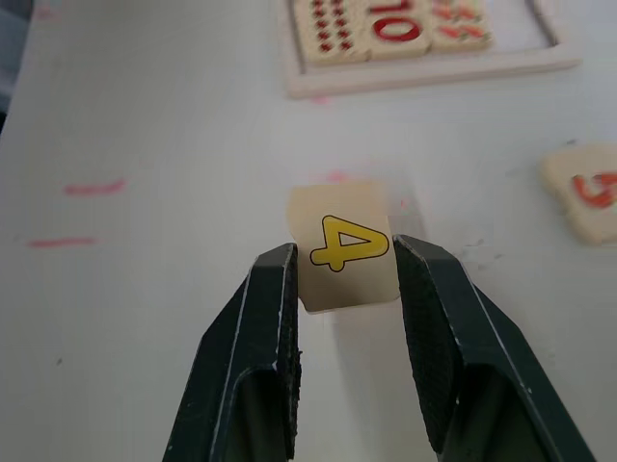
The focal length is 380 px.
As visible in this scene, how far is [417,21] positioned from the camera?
0.530ft

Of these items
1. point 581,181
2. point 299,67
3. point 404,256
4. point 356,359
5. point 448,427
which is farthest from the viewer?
point 299,67

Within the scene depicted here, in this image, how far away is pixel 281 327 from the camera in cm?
6.6

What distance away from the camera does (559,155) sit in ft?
0.453

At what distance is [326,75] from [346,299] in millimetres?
99

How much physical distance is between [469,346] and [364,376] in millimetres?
56

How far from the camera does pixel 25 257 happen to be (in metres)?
0.127

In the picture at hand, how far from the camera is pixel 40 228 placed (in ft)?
0.430

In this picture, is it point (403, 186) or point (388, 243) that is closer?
point (388, 243)

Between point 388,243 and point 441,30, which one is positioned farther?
point 441,30

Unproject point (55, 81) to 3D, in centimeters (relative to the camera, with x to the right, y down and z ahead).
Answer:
(-10.8, -6.4, 15.7)

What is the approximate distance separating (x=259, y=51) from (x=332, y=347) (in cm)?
12.6

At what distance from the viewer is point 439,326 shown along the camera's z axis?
0.068 meters

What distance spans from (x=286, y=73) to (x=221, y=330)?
0.398 ft

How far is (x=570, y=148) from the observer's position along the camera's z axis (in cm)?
14.0

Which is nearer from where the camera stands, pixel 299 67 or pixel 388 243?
pixel 388 243

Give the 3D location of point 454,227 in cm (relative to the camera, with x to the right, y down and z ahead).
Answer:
(5.0, -0.1, 12.9)

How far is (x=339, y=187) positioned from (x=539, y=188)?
3.16 inches

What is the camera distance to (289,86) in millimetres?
153

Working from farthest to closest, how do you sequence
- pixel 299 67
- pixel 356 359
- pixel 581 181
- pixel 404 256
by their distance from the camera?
pixel 299 67 → pixel 581 181 → pixel 356 359 → pixel 404 256

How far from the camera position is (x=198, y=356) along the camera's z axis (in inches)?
2.48

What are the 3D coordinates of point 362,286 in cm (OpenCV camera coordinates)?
(1.4, 1.4, 9.7)

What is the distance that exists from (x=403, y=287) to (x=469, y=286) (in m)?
0.024
